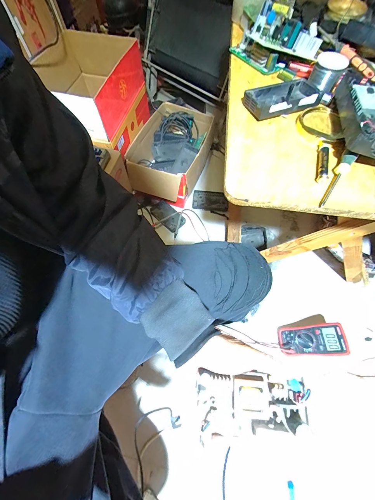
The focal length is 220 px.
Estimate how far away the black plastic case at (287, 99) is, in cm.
40.3
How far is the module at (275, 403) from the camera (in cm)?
25.3
